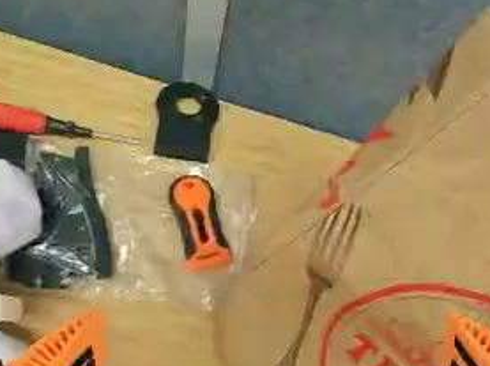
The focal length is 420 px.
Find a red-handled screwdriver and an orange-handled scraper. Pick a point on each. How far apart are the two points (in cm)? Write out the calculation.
Red-handled screwdriver: pixel (11, 115), depth ≈ 43.3 cm
Orange-handled scraper: pixel (200, 223), depth ≈ 45.9 cm
Gap in the image plane ≈ 22.0 cm
Depth gap = 45.9 − 43.3 = 2.6 cm
Distance = √(gap in the image plane² + depth gap²) = √(22.0² + 2.6²) = 22.2 cm
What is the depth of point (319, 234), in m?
0.29
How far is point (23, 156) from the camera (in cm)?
43.4
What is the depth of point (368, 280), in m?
0.28
